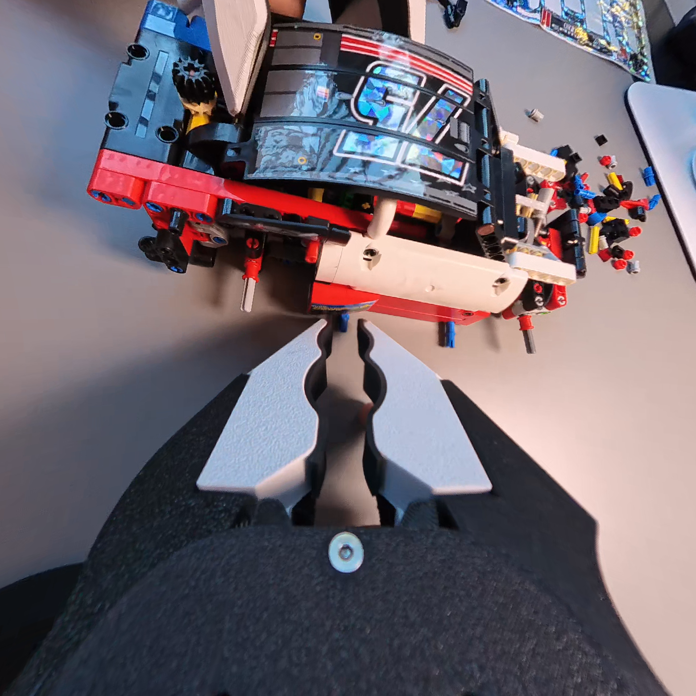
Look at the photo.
Checking: how far is the spot at pixel (463, 376) from the spot at pixel (283, 190)? Answer in cm. No need to be exact. Digits only.
13
Let me know the depth of the spot at pixel (681, 30). Answer in cm. No need to be exact. Digits only.
31
Which is farther away in this picture, the spot at pixel (668, 110) or the spot at pixel (463, 376)?
spot at pixel (668, 110)
For this image, determine the depth of the spot at pixel (346, 16). Answer in cm. No need to be exact. Digits only.
16
In this picture, how far from the camera is the spot at pixel (492, 189)? Answer in cm. No need to be exact. Digits only.
11
Of the spot at pixel (283, 190) and the spot at pixel (679, 243), is the latter farther from the camera?
Yep
The spot at pixel (668, 110) from the spot at pixel (346, 16), distance? Answer in cm. No need to be exact. Digits only.
34
